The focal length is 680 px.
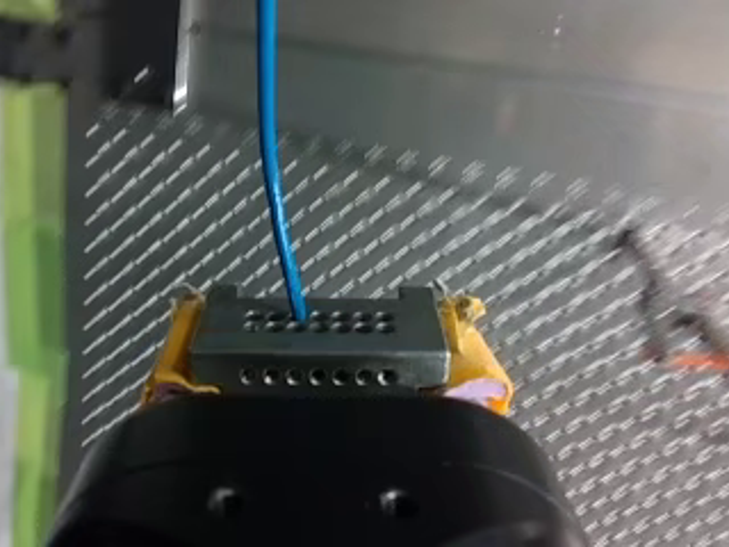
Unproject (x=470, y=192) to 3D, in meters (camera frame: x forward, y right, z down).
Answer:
(0.440, 0.067, -0.051)

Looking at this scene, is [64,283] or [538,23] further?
[64,283]

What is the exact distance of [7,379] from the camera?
1.885 ft

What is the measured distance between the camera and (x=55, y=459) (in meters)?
0.585

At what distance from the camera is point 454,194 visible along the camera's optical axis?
0.442 metres

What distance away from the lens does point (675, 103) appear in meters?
0.403

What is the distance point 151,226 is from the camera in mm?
493

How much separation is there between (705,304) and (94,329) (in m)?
0.434

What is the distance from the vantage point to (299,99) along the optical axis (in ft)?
1.451

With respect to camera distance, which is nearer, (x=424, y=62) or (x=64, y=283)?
(x=424, y=62)

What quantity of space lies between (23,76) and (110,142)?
0.071 metres

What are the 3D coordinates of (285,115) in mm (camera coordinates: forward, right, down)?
(448, -51, -103)

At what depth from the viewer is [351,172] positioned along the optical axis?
44.9cm

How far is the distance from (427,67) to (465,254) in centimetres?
12.0

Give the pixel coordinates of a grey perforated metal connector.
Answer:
(315, 361)

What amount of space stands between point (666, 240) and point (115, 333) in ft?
1.300

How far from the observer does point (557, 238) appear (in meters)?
0.438
